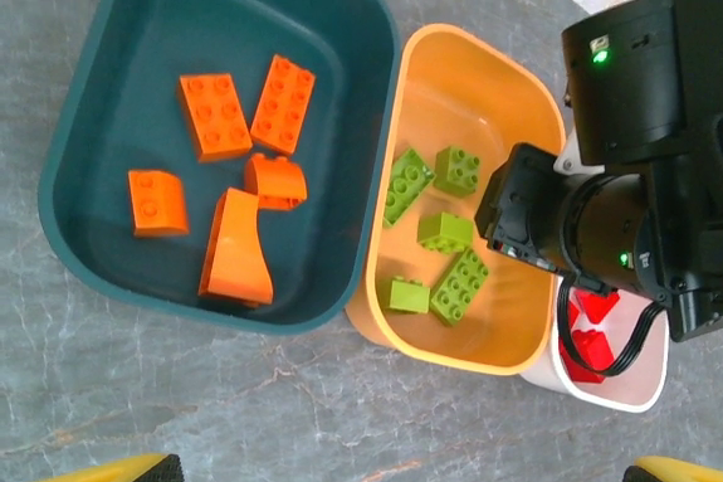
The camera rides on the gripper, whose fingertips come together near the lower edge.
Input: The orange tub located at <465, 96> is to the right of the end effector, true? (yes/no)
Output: yes
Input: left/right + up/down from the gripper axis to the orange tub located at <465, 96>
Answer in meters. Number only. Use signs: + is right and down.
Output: 0.053, -0.041
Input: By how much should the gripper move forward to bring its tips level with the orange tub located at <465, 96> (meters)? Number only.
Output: 0.390
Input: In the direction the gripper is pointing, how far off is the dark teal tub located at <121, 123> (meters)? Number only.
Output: 0.238
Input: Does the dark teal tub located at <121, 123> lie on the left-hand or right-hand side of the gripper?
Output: left
